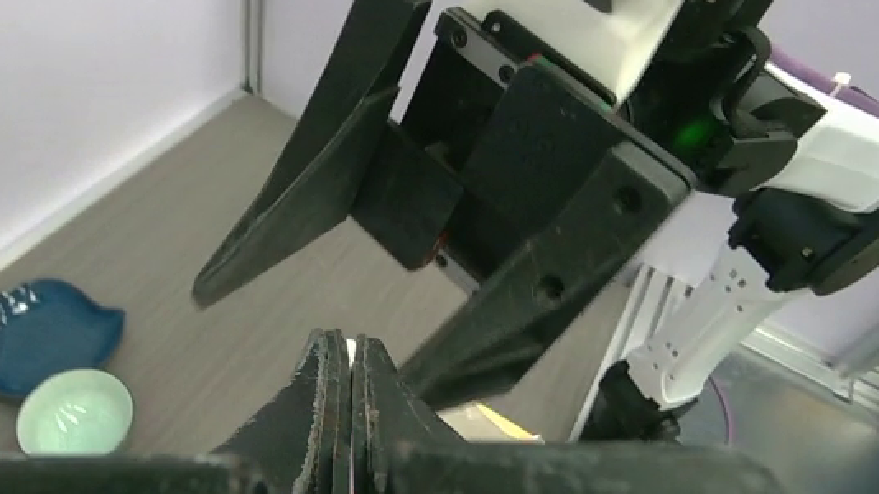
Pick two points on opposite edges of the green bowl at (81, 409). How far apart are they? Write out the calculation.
Actual span ~ 10.9 cm
Edge pixels: (18, 412), (132, 412)
Apparent span = 132 - 18 = 114 px
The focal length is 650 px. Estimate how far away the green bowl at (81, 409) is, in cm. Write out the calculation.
Distance = focal length * actual span / apparent span = 650 * 10.9 / 114 = 62.1 cm
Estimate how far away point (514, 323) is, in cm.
18.6
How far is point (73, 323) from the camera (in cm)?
75.6
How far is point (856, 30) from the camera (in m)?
0.643
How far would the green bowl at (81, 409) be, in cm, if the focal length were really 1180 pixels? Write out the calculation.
Distance = focal length * actual span / apparent span = 1180 * 10.9 / 114 = 112.8 cm
